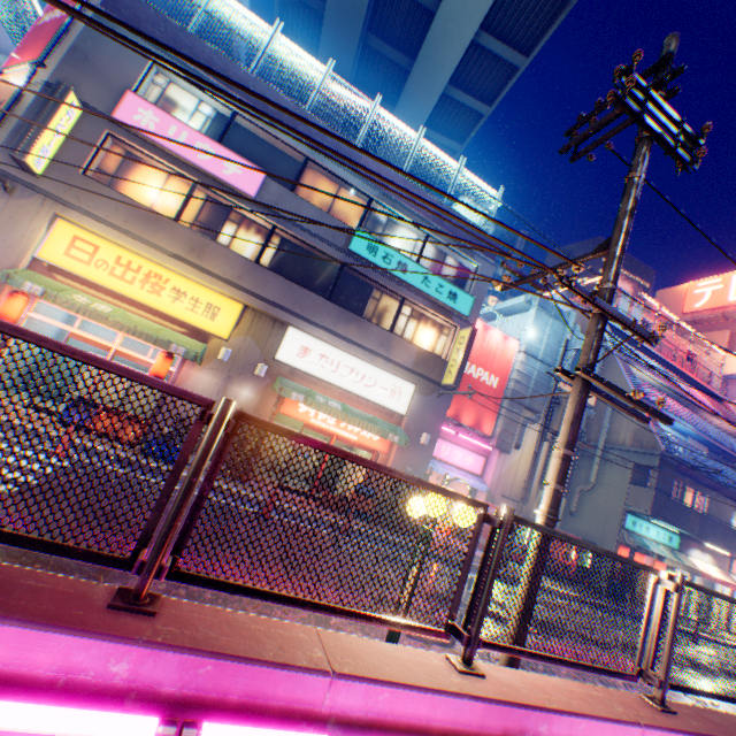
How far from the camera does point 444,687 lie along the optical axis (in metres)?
2.57

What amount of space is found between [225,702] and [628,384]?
24321mm

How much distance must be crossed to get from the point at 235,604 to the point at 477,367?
14.8 meters

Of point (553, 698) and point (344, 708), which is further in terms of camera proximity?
point (553, 698)

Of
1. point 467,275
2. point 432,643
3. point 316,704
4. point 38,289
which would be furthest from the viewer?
point 467,275

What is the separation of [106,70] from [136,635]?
51.3 feet

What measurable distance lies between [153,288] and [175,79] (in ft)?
23.8

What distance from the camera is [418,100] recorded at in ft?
74.5

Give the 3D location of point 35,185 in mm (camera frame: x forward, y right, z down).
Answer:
(10469, -9471, -5185)

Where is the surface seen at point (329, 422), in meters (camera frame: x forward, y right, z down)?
(13.39, -1.40, 1.99)

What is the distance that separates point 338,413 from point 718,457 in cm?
2782

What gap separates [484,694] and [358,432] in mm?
11153

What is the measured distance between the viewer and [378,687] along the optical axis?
2352mm

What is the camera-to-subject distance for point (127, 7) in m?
11.6

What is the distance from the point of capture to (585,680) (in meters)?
7.02

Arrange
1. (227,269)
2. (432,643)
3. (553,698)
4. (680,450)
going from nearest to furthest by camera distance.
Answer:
(553,698), (432,643), (227,269), (680,450)

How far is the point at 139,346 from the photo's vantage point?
14.1 meters

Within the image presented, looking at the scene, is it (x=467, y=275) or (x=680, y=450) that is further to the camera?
(x=680, y=450)

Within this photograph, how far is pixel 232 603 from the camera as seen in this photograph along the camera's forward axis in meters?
4.97

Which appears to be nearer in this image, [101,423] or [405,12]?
[101,423]

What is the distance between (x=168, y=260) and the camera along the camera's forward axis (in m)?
11.6

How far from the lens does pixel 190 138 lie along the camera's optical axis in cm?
1191

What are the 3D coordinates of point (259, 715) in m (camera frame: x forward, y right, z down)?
(2.09, -0.62, 1.97)
